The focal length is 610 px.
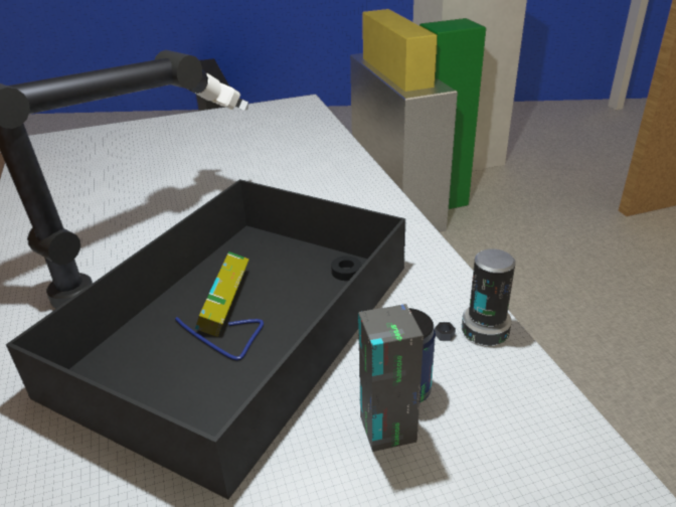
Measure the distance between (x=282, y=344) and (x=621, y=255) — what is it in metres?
1.86

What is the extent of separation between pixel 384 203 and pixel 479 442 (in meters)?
0.72

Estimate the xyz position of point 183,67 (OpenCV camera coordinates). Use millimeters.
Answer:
(-296, -356, 1168)

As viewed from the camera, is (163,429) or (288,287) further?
(288,287)

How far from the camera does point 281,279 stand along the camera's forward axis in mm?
1235

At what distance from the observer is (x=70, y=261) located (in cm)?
113.8

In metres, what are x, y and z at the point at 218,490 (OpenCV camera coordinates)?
(-0.161, 0.321, 0.824)

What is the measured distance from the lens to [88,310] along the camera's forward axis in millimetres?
1044

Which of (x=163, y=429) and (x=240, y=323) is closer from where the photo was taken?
(x=163, y=429)

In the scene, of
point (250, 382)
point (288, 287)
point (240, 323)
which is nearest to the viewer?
point (250, 382)

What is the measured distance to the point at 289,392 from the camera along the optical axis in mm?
912

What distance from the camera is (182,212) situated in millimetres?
1479

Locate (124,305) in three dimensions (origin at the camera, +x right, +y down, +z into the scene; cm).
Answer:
(-39.3, 9.5, 111.9)

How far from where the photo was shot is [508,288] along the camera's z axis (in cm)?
100.5

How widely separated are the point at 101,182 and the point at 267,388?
102.1cm

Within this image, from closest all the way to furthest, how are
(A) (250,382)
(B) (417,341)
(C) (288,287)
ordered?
(B) (417,341) → (A) (250,382) → (C) (288,287)

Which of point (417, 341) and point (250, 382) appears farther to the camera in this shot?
point (250, 382)

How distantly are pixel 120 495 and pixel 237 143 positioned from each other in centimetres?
118.0

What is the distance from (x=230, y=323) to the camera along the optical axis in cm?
111.6

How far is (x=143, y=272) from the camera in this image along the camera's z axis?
1143 mm

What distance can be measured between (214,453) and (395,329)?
0.28 meters

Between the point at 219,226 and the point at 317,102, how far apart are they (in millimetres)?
907

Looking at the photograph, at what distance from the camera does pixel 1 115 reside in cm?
95.3
